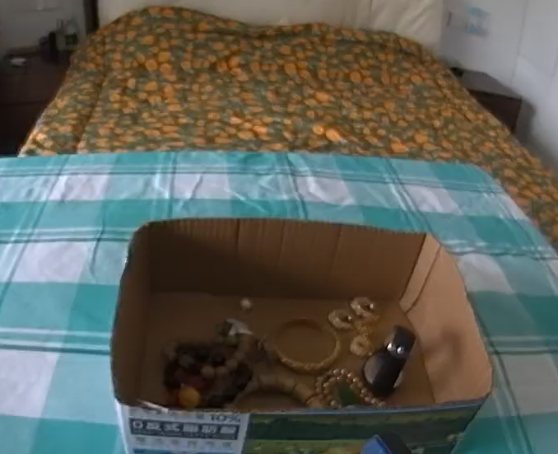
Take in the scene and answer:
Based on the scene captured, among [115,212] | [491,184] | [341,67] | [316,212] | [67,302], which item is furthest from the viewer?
[341,67]

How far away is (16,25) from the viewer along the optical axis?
219.5 centimetres

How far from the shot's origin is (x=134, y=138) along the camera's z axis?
148.8 centimetres

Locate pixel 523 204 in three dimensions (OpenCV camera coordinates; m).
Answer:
(0.744, -0.085, 1.406)

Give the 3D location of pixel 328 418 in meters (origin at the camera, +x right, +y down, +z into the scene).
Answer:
(0.038, 0.127, 0.329)

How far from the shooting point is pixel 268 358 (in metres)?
0.453

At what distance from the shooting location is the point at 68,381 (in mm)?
404

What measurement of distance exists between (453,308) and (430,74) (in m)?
2.019

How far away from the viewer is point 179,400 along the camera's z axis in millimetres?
375

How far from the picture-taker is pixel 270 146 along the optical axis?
1.516 meters

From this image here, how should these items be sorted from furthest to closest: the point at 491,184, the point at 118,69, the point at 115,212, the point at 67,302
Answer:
1. the point at 118,69
2. the point at 491,184
3. the point at 115,212
4. the point at 67,302

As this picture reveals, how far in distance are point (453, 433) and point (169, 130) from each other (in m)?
1.353

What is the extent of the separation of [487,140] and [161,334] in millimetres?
1658

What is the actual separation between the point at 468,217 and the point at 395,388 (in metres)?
0.377

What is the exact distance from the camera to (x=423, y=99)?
2.048m

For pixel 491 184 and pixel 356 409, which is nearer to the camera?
pixel 356 409

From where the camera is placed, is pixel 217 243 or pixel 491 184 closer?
pixel 217 243

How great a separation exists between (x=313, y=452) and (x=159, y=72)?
179.9 cm

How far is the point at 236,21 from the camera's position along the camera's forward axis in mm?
2167

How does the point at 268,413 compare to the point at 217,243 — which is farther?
the point at 217,243

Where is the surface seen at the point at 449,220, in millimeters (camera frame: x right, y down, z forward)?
(251, -15, 714)

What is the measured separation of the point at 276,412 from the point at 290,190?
438 mm

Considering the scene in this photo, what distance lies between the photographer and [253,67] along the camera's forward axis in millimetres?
2009
